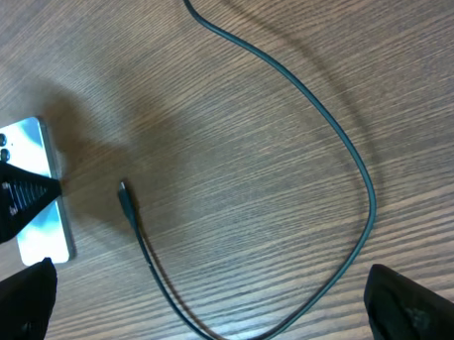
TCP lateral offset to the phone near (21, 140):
Left 7.6 in.
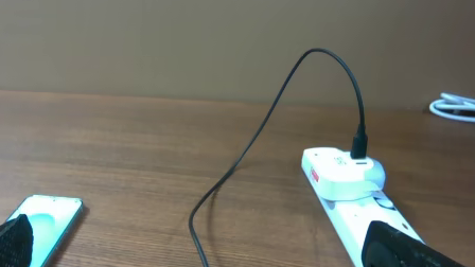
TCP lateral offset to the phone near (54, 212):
Left 6.0 in.
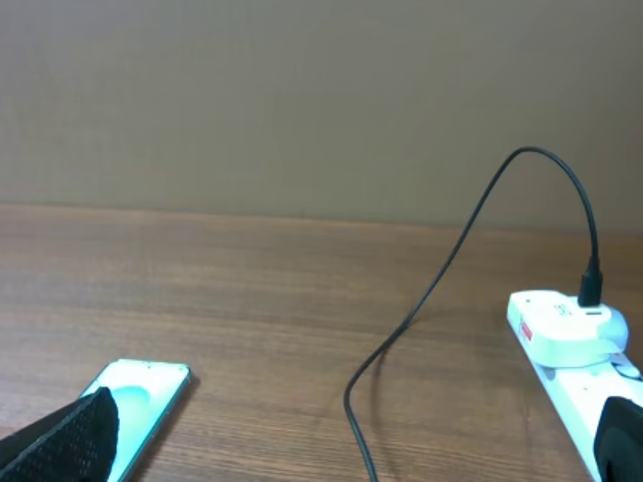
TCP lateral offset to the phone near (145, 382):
Left 6.2 in.
